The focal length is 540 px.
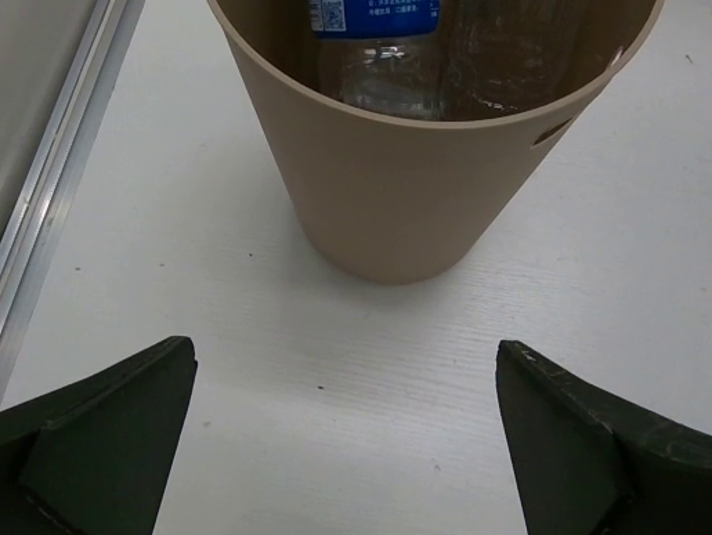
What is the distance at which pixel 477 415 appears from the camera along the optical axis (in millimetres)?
397

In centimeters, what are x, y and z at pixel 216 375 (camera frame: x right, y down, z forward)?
(-10.4, 8.1, 40.5)

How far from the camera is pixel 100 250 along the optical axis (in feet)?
1.428

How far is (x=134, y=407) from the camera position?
0.112 meters

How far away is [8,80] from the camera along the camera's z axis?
1.545 ft

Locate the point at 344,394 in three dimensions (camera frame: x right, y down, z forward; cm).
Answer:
(-0.8, 9.5, 40.1)

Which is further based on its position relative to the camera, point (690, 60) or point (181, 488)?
point (690, 60)

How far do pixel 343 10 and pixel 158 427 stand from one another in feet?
0.639

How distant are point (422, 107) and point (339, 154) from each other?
3.22 inches

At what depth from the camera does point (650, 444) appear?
74 mm

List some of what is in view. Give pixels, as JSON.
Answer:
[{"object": "clear bottle", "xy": [524, 36]}]

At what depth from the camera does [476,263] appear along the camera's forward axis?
43.4 cm

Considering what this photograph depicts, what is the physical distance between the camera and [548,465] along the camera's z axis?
0.348 feet

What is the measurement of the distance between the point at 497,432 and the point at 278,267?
0.683 feet

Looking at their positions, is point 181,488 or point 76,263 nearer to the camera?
point 181,488

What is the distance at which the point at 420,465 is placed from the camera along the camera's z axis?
38.5cm

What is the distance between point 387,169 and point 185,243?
0.261m

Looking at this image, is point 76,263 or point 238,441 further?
point 76,263
